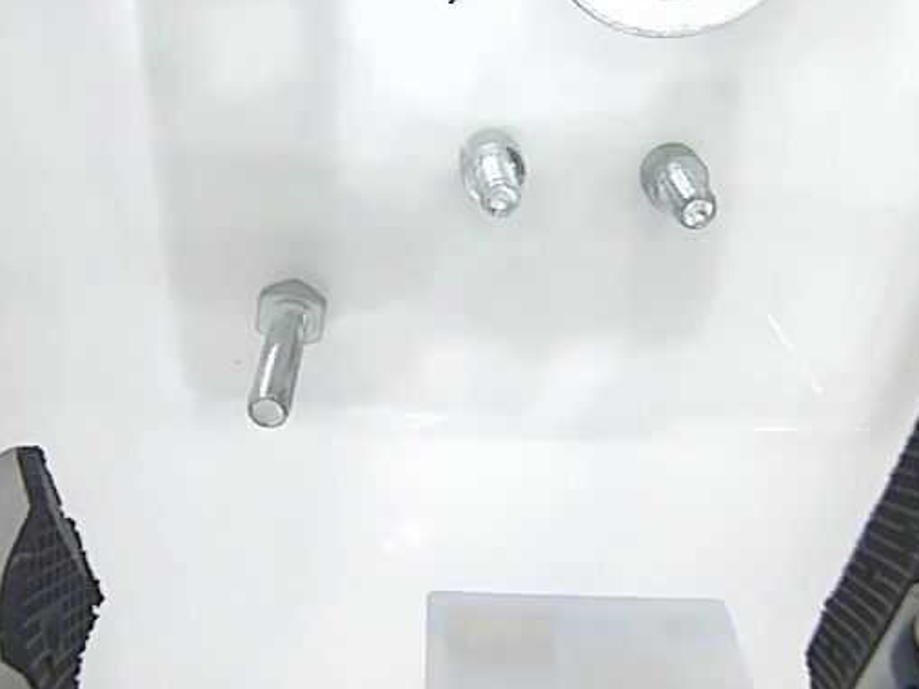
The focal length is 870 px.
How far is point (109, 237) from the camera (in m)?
0.179
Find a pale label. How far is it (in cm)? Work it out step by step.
Location: (589, 660)
Edge pixels: (426, 660), (745, 665)
Apparent span = √((745 − 426)² + (665 − 660)²) = 319 px
Real span ≈ 6.2 cm
Depth = focal length × real span / apparent span = 870 × 6.2 / 319 = 16.9 cm
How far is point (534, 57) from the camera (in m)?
0.163
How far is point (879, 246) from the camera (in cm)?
19.1
